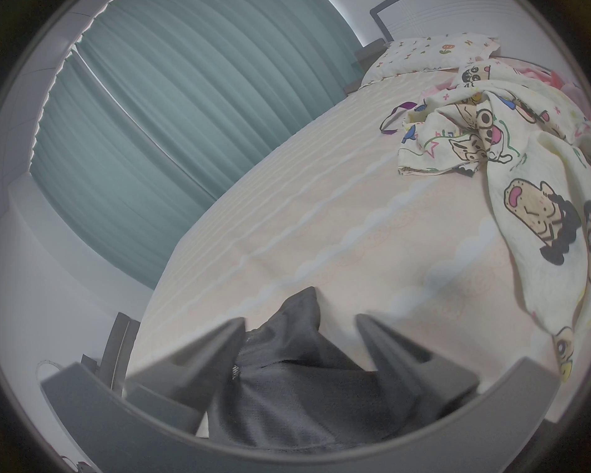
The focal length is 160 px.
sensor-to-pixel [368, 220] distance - 0.15 metres.
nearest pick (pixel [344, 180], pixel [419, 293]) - Pixel [419, 293].
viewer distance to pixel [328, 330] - 0.11 metres.
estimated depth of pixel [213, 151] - 1.04 metres.
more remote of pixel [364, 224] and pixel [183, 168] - Pixel [183, 168].
